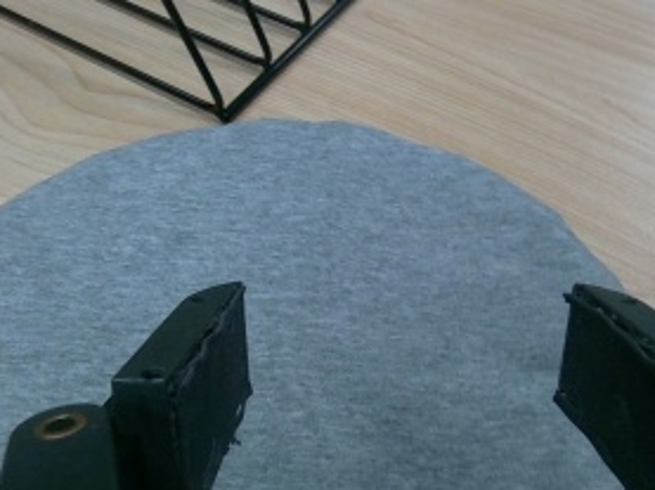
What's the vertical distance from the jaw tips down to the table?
About 1.7 inches.
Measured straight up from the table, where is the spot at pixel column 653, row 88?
About 0.0 inches.
